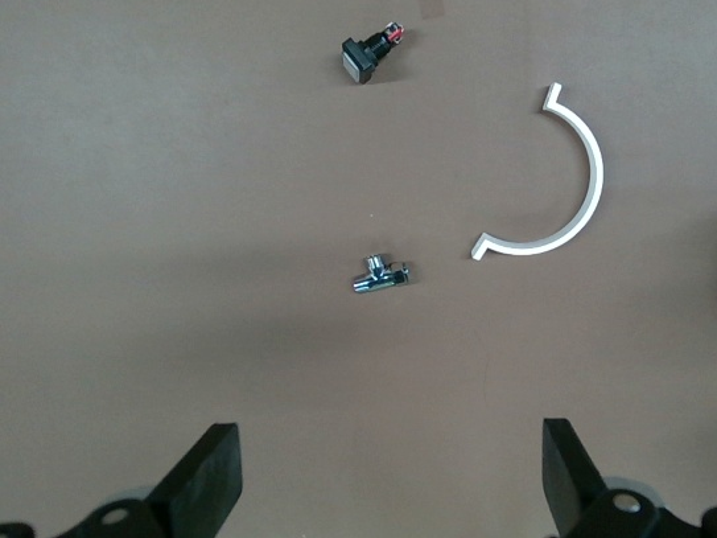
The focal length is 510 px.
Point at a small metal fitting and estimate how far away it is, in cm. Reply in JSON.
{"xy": [382, 274], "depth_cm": 54.4}
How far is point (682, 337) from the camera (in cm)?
56.0
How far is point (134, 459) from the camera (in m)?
0.608
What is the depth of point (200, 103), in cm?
53.2
